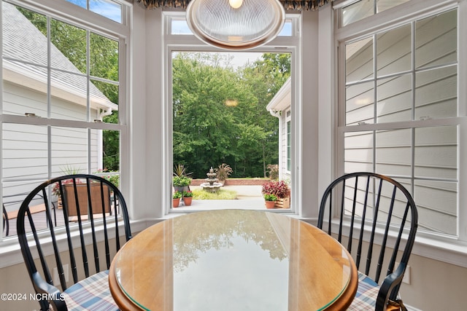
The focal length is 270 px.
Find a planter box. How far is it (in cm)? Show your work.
Pixel: (85, 199)
Opposite edges: (62, 200), (109, 199)
Size in pixels = sqrt((109 - 62)**2 + (200 - 199)**2) = 47 px
Physical size ~ 70.0 cm
Depth = focal length * physical size / size in pixels = 270 * 70.0 / 47 = 402.1 cm
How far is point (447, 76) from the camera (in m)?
3.673
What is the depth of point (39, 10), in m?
3.684
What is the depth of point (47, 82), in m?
3.740
